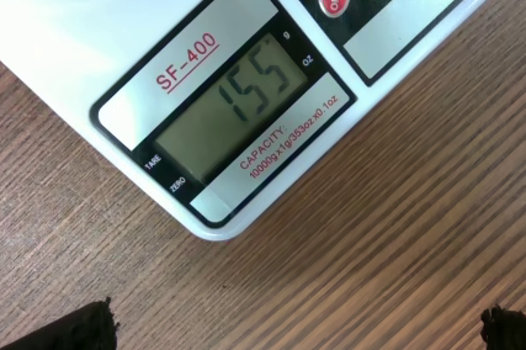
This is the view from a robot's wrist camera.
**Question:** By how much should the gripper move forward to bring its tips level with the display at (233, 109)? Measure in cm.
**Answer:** approx. 5.7 cm

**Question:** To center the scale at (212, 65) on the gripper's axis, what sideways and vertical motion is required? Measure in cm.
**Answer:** left: 3.0 cm, up: 5.1 cm

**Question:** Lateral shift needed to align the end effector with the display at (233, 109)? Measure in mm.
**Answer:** left: 25 mm

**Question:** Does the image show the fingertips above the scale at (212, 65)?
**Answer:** no

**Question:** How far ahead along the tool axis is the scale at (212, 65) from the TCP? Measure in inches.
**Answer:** approx. 2.3 in

